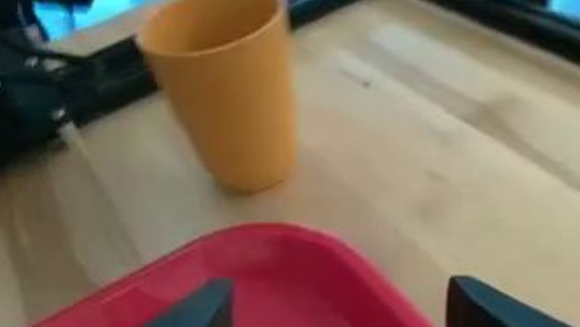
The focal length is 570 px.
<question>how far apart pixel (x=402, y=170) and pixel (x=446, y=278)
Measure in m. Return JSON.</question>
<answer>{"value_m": 0.085}</answer>
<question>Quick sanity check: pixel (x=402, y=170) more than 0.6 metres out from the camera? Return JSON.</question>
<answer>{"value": false}</answer>
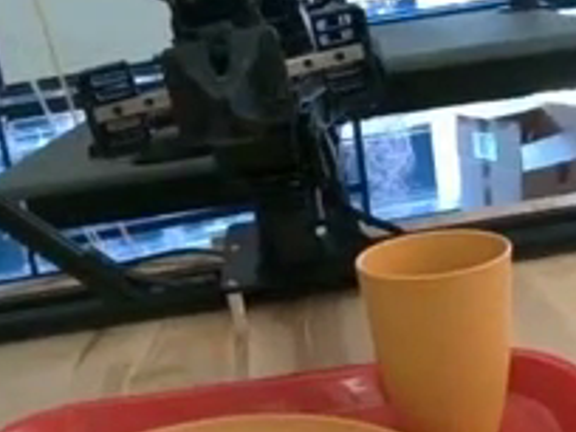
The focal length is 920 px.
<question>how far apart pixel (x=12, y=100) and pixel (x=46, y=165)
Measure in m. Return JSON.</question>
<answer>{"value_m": 2.281}</answer>
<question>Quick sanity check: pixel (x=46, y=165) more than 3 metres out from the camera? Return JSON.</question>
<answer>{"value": false}</answer>
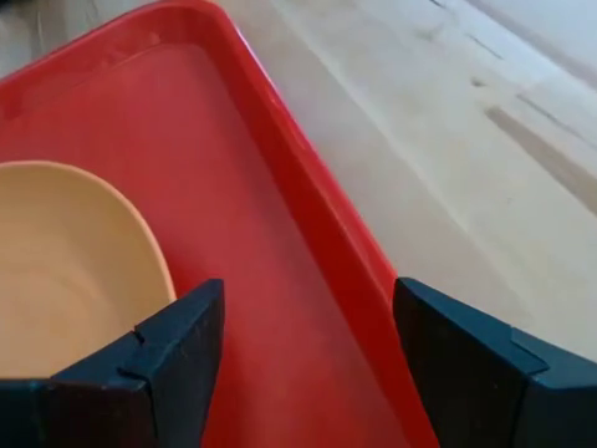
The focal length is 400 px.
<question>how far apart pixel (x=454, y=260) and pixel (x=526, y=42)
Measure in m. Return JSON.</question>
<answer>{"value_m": 0.130}</answer>
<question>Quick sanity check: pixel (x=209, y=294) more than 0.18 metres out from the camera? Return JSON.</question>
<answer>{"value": false}</answer>
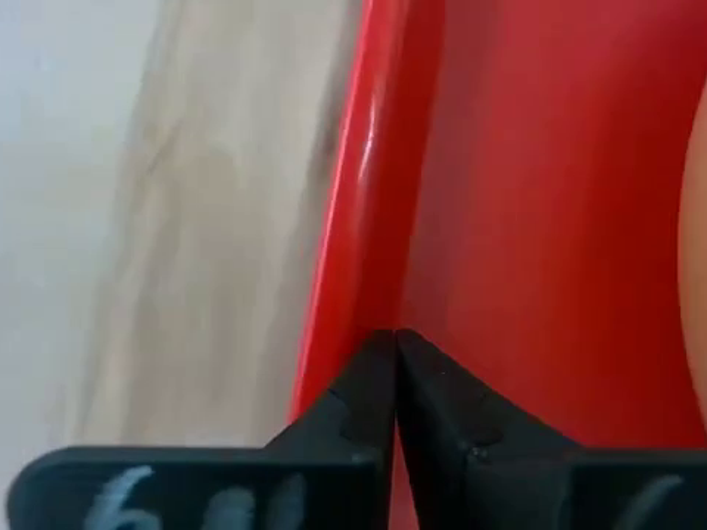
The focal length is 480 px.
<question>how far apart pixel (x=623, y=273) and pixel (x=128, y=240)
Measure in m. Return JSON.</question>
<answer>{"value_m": 0.122}</answer>
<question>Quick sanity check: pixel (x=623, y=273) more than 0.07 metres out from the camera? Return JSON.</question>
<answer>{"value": true}</answer>
